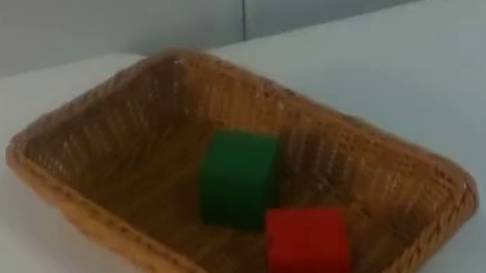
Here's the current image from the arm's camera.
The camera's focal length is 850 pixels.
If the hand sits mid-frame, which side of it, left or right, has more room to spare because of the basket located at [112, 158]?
right
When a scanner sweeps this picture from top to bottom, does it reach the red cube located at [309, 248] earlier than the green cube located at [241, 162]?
no
